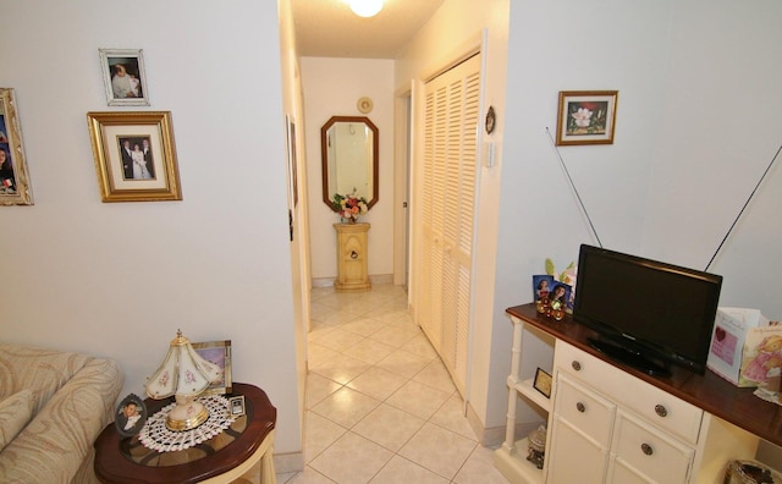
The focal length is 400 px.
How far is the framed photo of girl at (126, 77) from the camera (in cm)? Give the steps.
Endpoints: (123, 49), (123, 106)
Real span ≈ 21.9 cm
Span in pixels = 106 - 49 = 57 px
Depth = focal length × real span / span in pixels = 400 × 21.9 / 57 = 153.7 cm
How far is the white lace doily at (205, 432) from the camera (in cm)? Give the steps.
Endpoints: (137, 440), (229, 404)
Real span ≈ 34.8 cm
Span in pixels = √((229 - 137)² + (440 - 404)²) = 99 px
Depth = focal length × real span / span in pixels = 400 × 34.8 / 99 = 140.6 cm
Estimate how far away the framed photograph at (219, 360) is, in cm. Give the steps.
Endpoints: (212, 341), (212, 393)
Real span ≈ 22.6 cm
Span in pixels = 393 - 341 = 52 px
Depth = focal length × real span / span in pixels = 400 × 22.6 / 52 = 173.8 cm
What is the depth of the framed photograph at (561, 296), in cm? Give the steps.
Endpoints: (566, 283), (566, 311)
Real span ≈ 12.7 cm
Span in pixels = 311 - 283 = 28 px
Depth = focal length × real span / span in pixels = 400 × 12.7 / 28 = 181.4 cm
